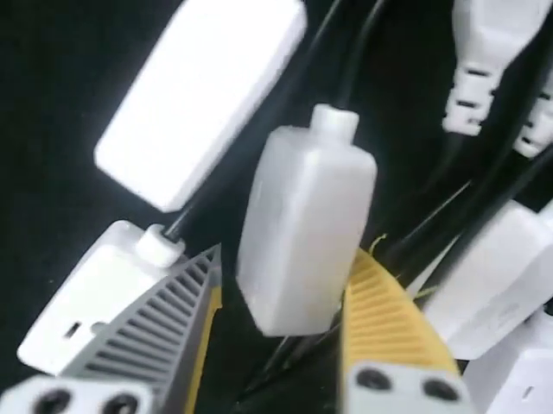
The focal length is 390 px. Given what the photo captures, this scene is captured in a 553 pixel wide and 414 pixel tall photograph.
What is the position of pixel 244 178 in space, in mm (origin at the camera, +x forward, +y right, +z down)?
(114, -7, -7)

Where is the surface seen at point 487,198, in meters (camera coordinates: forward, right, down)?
(0.106, 0.059, -0.001)

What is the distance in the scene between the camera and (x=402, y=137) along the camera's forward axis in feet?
0.36

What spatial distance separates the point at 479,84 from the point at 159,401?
9.1 centimetres

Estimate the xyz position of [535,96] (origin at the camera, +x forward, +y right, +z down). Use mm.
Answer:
(92, 63, -25)

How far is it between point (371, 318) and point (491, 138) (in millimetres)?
59

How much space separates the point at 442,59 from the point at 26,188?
119 millimetres

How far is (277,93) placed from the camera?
99mm

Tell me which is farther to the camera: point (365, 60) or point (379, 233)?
point (379, 233)

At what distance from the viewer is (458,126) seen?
0.292 feet

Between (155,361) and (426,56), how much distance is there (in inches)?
3.78

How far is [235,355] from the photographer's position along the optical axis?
146mm

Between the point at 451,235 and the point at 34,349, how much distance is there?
124mm

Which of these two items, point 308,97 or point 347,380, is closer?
point 347,380

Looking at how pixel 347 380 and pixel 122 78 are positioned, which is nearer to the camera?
pixel 347 380

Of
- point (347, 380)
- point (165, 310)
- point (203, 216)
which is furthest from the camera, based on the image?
point (203, 216)

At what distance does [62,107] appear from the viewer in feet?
0.34

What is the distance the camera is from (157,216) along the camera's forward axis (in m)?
0.12

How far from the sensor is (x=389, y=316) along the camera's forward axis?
94 millimetres

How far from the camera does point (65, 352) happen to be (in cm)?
11.5

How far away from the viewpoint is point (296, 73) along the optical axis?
0.321 feet

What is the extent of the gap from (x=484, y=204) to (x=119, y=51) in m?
0.10

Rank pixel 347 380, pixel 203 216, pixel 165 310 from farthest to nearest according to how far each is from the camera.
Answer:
pixel 203 216
pixel 165 310
pixel 347 380
